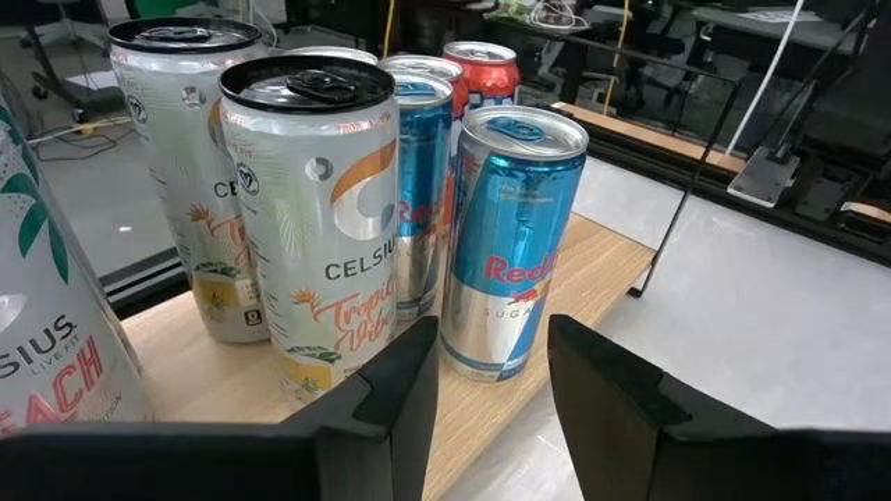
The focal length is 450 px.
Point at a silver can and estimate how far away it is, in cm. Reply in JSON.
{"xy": [311, 112], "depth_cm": 12.3}
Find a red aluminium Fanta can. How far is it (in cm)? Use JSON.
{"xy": [487, 60], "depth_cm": 30.2}
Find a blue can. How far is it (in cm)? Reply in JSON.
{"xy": [422, 89], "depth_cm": 20.3}
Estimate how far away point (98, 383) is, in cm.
12.1
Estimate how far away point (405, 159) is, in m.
0.197
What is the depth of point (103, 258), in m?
1.608
